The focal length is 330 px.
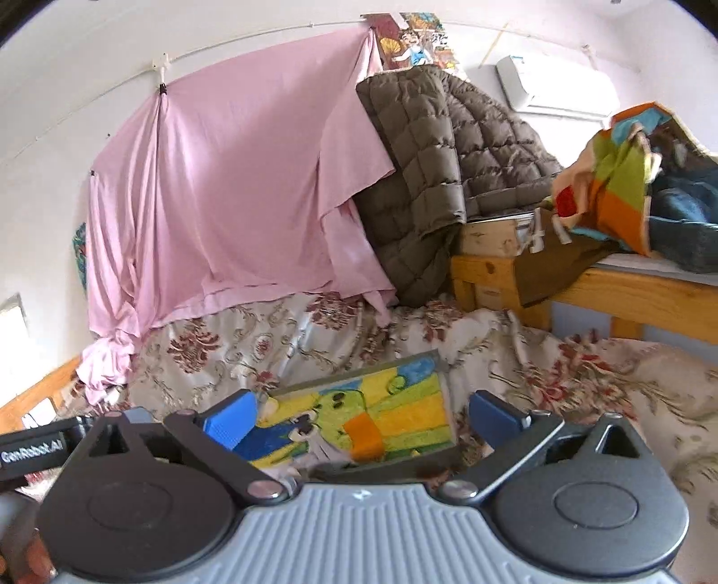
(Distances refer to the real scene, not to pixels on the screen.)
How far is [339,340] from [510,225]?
1.401ft

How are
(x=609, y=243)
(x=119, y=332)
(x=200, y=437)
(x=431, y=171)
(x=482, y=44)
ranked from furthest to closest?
(x=482, y=44) > (x=119, y=332) > (x=431, y=171) > (x=609, y=243) > (x=200, y=437)

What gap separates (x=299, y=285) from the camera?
1011 millimetres

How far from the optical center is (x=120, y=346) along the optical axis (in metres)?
0.83

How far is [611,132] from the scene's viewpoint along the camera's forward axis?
1.032 feet

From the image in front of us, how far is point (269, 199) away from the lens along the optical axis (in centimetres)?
107.4

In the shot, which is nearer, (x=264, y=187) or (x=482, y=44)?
(x=264, y=187)

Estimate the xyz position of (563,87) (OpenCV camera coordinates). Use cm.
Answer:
(98.1, -109.8, 113.1)

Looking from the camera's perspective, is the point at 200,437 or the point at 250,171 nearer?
the point at 200,437

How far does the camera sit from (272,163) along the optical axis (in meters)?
1.06

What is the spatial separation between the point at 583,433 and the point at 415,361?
51.7 centimetres

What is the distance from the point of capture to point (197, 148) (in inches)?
40.03

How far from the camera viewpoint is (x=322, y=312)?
2.559ft

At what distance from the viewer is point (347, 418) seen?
0.53 metres

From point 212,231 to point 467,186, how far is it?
821 mm

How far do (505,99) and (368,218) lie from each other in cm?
107.7

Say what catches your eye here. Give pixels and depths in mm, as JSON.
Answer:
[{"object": "orange block", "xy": [366, 433], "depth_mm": 421}, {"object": "wooden bench", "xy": [628, 287], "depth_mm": 299}, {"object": "tray", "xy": [437, 359], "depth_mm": 565}, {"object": "floral bedspread", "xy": [560, 373], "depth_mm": 316}]

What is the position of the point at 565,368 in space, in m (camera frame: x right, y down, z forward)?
(0.221, 0.062, 0.314)
